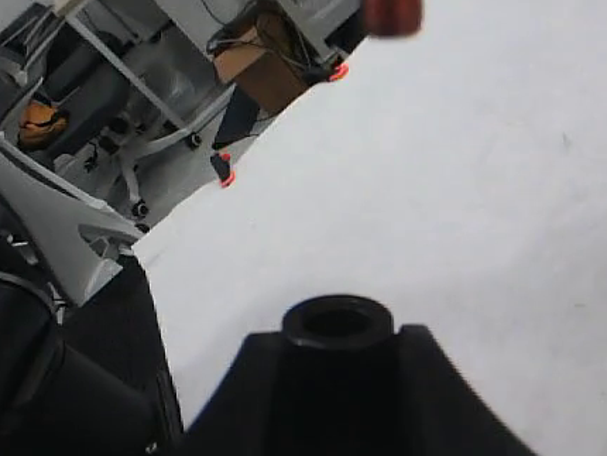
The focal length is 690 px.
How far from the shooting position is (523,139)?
1.494 ft

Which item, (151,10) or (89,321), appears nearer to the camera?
(89,321)

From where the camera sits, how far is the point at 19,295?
44.5 centimetres

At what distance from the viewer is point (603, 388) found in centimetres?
31.4

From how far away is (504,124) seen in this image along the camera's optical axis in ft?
1.57

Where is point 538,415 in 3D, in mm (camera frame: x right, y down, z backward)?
(109, 86, -326)

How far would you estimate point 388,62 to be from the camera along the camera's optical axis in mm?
647

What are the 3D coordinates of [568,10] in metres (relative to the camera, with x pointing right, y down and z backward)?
(0.206, -0.169, -0.519)

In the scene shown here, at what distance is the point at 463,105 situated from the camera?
1.723ft

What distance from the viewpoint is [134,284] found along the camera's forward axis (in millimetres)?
669

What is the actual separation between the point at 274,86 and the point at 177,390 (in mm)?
2257

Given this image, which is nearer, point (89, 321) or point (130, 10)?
point (89, 321)

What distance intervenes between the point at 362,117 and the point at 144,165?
2298 millimetres

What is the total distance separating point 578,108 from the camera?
442 mm

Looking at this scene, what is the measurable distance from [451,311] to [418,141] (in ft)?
0.57

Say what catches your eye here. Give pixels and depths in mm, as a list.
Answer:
- black sleeve (339,439): 105 mm

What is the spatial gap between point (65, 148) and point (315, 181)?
7.134 ft

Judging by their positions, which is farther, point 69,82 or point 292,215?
point 69,82
